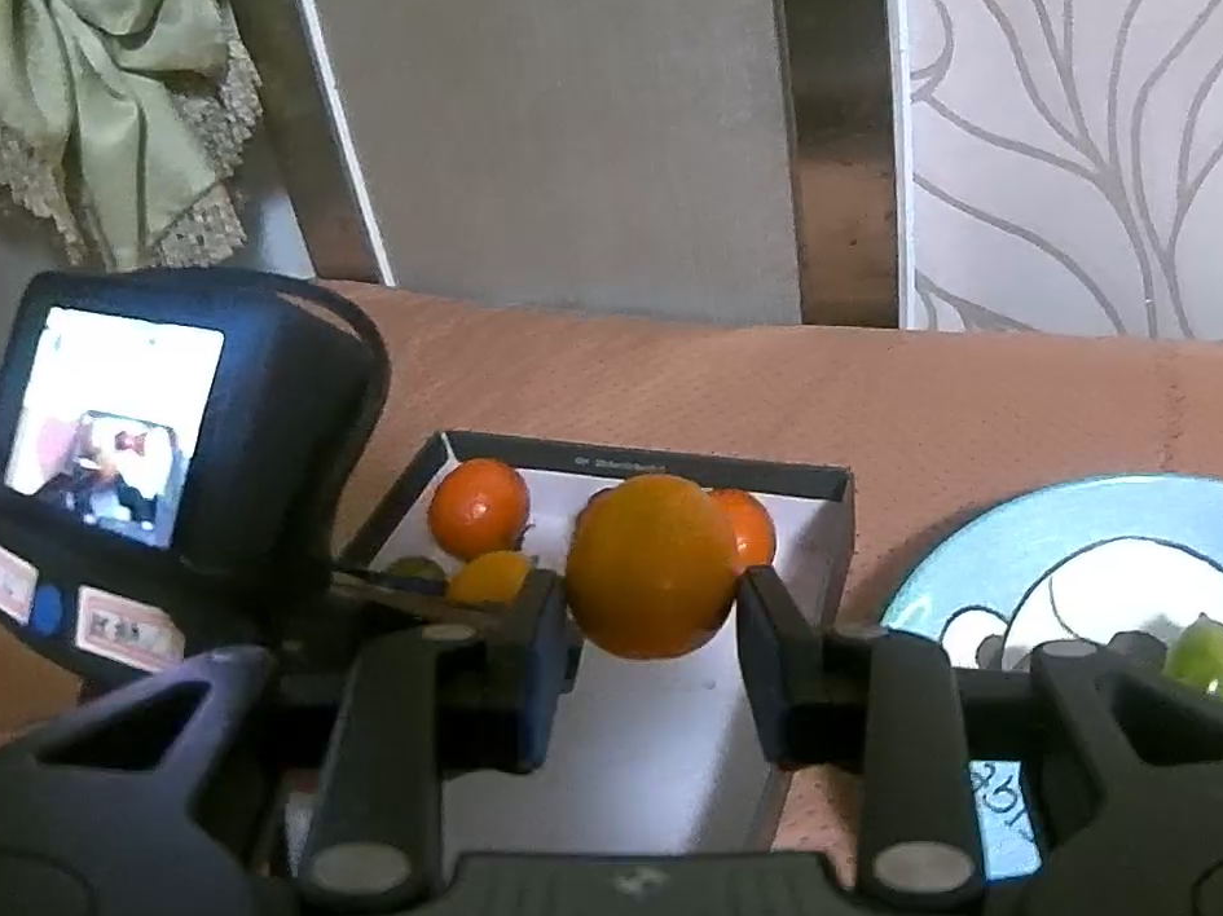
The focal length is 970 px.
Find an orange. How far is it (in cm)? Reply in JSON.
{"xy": [654, 551], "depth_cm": 13.7}
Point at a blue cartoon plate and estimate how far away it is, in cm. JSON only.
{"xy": [1099, 556], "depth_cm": 31.9}
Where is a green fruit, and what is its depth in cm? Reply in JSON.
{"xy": [1208, 661], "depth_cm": 25.6}
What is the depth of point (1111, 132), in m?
0.488
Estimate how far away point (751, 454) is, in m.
0.419
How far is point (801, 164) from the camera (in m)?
0.494
